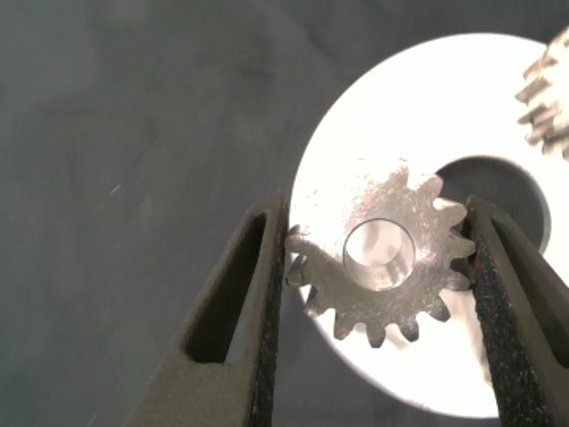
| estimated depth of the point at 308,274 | 0.109 metres. |
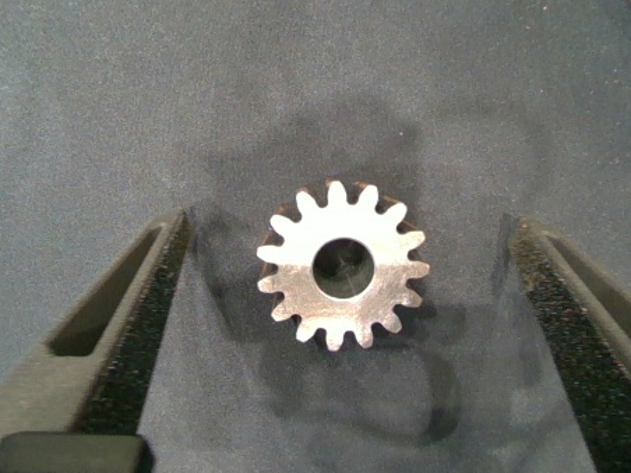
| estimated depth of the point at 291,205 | 0.133 metres. |
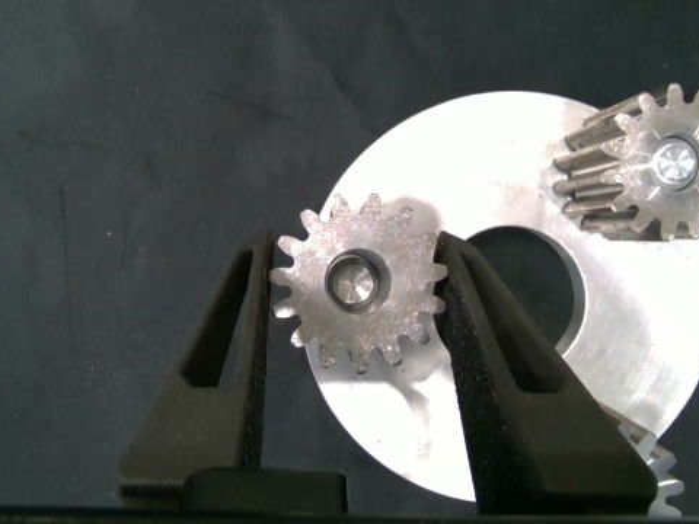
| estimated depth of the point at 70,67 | 0.158 metres. |
